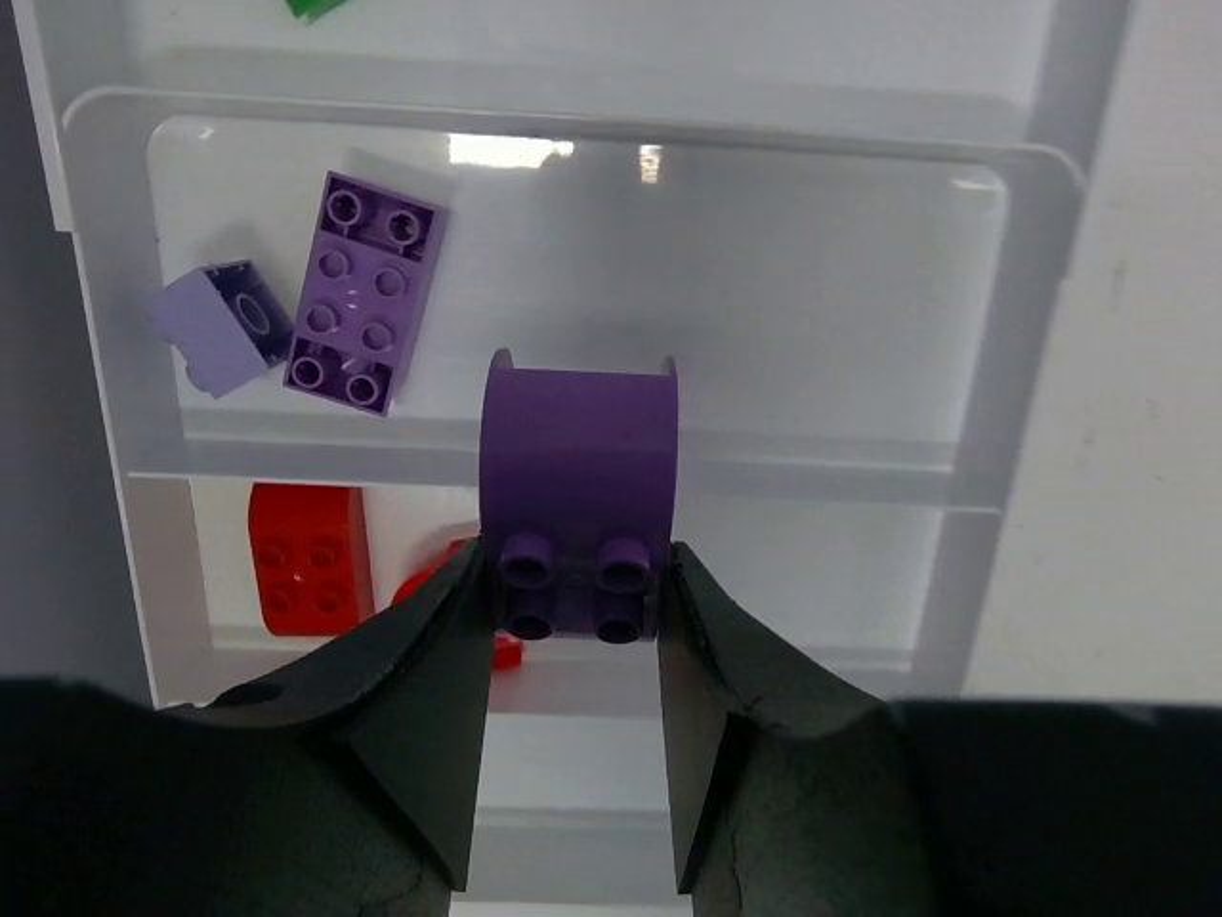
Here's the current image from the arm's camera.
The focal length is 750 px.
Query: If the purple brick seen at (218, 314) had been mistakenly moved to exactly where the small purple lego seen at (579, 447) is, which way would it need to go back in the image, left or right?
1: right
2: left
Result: 2: left
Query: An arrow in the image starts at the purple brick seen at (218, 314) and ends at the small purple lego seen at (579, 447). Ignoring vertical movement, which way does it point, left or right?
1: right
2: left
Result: 1: right
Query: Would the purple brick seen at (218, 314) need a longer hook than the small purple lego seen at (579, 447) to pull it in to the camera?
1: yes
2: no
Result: 1: yes
